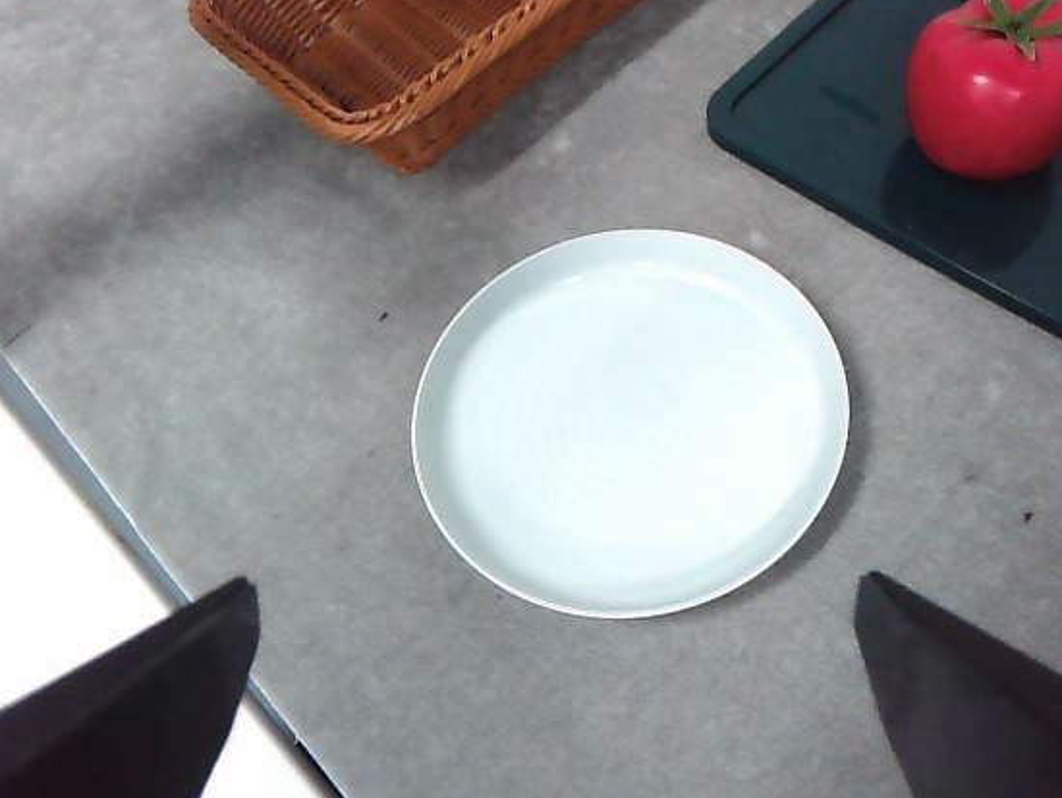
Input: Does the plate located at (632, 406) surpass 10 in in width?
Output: No
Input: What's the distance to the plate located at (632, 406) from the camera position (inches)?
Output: 15.2 in
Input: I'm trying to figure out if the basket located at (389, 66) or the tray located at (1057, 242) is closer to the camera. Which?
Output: The tray
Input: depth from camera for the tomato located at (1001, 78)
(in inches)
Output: 13.9 in
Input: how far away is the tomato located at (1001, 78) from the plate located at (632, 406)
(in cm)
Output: 20.0 cm
